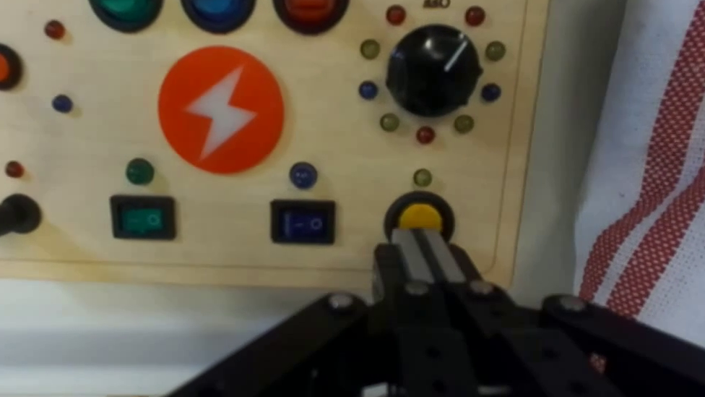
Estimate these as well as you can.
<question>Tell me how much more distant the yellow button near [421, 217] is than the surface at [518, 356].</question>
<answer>~7cm</answer>
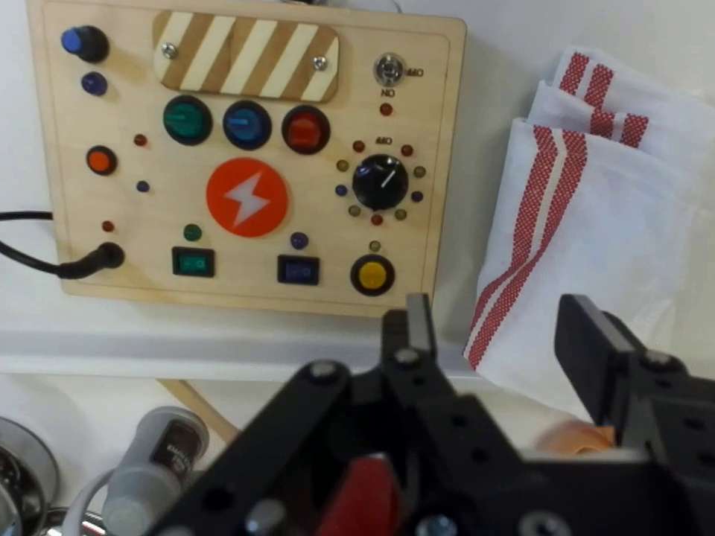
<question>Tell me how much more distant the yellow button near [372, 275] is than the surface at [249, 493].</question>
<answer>~19cm</answer>
